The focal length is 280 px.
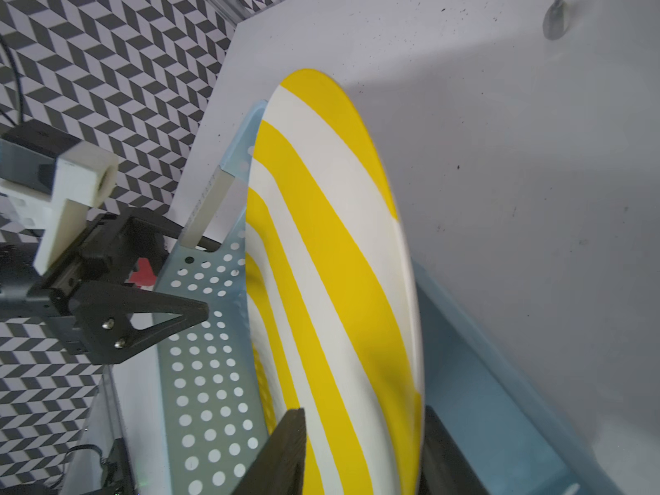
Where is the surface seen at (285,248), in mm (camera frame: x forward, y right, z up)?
(168, -26, -1)

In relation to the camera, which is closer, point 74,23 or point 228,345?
point 228,345

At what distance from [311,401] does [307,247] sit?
0.072 metres

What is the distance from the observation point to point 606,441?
119mm

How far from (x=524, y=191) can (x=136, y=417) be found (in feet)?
1.855

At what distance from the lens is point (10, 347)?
480 millimetres

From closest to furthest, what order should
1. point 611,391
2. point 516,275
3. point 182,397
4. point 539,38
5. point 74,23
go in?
point 611,391 → point 516,275 → point 539,38 → point 182,397 → point 74,23

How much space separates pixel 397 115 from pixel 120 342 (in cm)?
27.5

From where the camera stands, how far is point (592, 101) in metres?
0.153

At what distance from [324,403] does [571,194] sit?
164 mm

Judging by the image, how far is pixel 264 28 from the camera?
459 millimetres

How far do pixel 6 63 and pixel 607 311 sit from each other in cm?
70.8

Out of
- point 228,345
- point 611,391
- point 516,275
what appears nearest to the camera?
point 611,391

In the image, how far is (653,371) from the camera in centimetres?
11.6

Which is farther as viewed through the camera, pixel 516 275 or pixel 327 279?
pixel 516 275

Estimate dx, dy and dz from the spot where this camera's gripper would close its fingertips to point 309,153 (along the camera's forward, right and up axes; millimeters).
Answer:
(40, -11, 95)

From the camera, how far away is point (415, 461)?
0.063m

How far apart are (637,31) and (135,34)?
25.26 inches

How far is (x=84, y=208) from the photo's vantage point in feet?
0.648

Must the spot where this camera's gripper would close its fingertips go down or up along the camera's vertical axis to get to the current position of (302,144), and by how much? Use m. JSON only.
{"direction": "up", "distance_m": 0.101}

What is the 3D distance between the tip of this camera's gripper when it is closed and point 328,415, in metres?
0.030

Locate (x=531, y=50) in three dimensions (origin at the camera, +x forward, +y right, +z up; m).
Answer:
(0.181, 0.130, 0.118)

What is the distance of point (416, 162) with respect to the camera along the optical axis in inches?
8.42

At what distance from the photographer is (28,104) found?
1.434 ft

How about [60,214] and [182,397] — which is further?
[182,397]

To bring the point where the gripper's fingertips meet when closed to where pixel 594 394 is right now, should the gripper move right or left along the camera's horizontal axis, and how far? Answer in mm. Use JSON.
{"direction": "right", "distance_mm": 121}

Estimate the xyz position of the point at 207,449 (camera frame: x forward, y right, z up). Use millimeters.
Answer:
(197, -89, -137)
